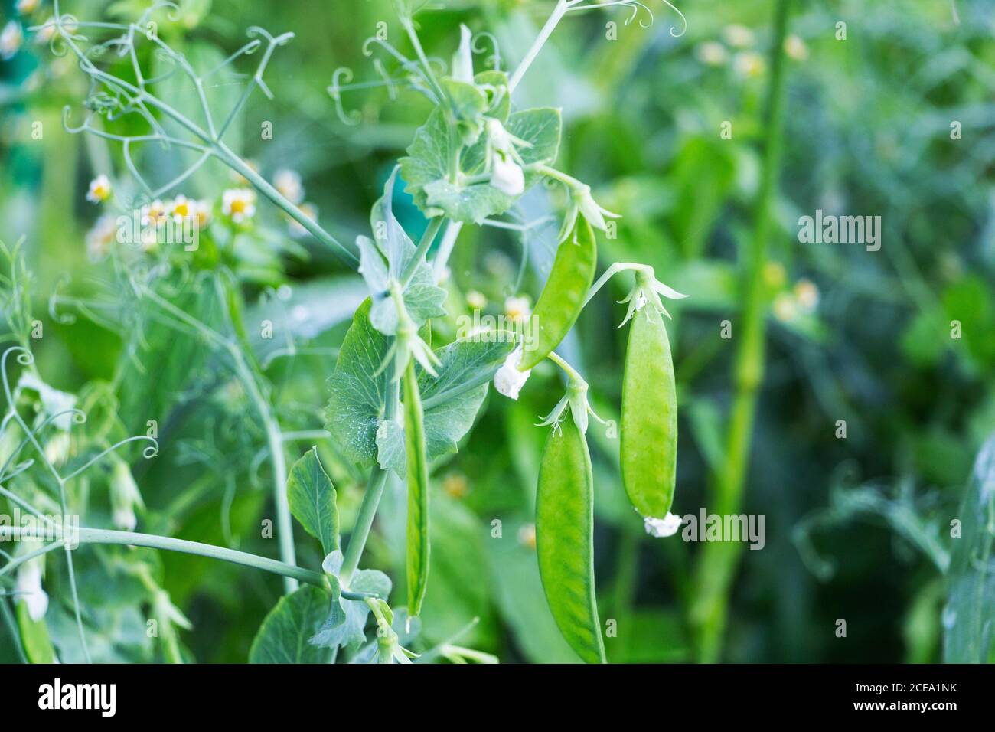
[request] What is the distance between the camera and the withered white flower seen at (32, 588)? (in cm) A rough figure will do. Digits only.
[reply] 38
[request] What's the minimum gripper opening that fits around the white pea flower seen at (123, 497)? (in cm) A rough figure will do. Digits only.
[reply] 1
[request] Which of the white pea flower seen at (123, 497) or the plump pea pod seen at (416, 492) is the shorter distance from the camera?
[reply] plump pea pod
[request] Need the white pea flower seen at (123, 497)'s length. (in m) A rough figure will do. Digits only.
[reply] 0.02
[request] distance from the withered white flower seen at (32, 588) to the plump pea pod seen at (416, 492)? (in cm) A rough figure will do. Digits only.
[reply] 13
